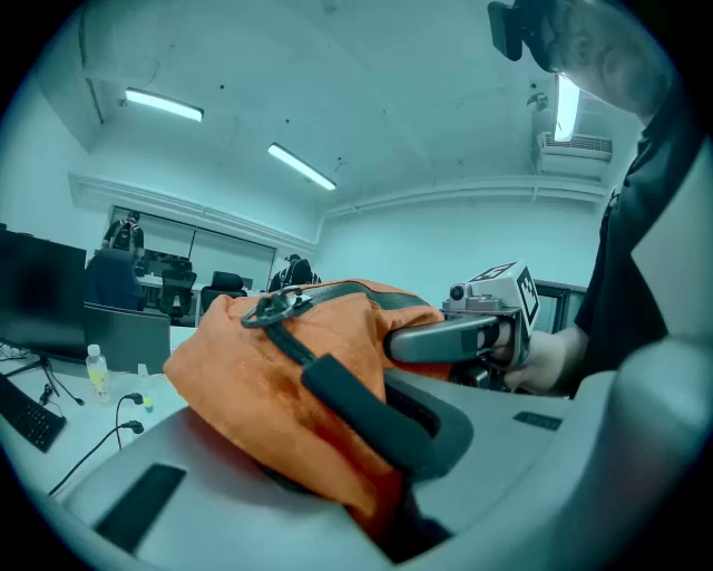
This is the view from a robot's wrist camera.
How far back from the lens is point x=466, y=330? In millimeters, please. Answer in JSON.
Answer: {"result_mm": 107}
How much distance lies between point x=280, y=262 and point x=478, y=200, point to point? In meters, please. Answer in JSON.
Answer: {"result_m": 3.929}
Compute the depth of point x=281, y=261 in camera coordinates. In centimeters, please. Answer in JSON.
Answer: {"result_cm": 361.8}
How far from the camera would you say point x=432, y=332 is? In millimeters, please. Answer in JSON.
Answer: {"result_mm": 104}
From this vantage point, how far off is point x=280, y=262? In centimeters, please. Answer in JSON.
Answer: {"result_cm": 360.2}
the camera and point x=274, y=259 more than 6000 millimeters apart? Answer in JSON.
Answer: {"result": false}
